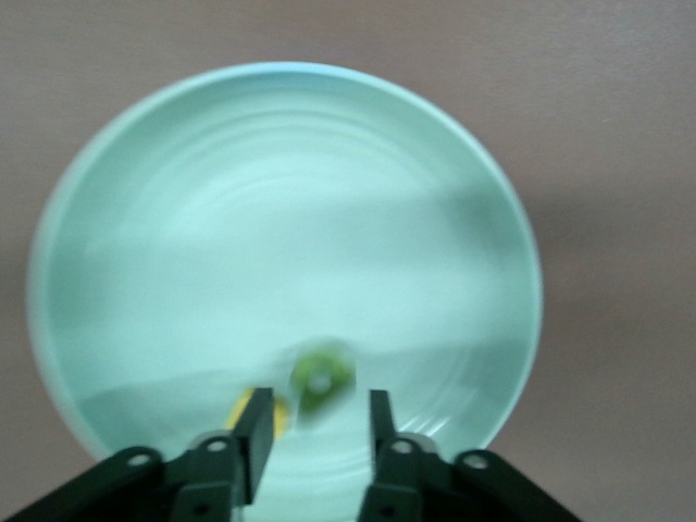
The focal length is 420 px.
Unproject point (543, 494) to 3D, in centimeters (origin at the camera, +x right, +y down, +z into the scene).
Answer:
(4.5, 5.4, 9.7)

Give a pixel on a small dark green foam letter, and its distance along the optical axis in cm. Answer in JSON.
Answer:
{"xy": [319, 381], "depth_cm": 19.4}

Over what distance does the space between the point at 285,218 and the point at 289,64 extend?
0.061 metres

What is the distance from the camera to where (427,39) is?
168 millimetres

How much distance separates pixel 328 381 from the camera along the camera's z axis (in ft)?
0.636

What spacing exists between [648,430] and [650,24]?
0.194m

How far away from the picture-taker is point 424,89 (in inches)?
6.80

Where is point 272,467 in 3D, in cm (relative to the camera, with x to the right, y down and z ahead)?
(-3.8, 9.8, 20.1)

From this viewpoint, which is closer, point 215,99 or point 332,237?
point 215,99

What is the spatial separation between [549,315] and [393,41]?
141 millimetres

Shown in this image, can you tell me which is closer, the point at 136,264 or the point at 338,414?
the point at 136,264

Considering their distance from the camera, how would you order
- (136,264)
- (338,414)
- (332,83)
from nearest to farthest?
(332,83) < (136,264) < (338,414)

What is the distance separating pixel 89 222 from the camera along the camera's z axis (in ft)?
0.524

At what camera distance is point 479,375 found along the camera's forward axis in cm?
18.8

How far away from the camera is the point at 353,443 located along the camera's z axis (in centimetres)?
20.2

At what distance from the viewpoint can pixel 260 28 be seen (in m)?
0.164

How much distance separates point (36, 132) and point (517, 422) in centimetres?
25.3

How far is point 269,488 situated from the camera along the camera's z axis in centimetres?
19.8
